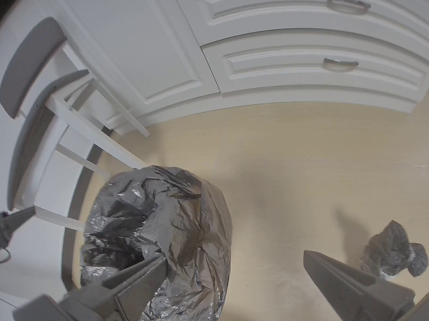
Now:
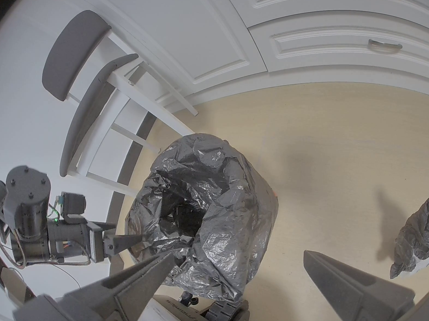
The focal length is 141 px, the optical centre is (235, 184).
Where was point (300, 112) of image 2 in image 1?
[253, 134]
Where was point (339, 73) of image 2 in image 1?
[293, 93]
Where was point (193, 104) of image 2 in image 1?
[144, 125]
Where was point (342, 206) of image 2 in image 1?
[301, 229]
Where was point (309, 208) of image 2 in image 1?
[267, 235]
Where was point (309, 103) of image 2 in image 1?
[262, 124]
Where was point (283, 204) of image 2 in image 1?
[240, 234]
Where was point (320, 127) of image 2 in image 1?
[273, 149]
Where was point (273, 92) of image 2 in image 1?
[226, 113]
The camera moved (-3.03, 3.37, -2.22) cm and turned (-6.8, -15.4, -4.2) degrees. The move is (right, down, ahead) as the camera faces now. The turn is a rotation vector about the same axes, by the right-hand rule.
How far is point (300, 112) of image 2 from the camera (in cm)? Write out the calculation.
In image 1: (253, 134)
Lens distortion: too large to triangulate
Depth ≈ 41.3 cm
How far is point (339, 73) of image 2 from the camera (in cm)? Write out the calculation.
In image 1: (293, 93)
Lens distortion: too large to triangulate
Depth ≈ 33.5 cm
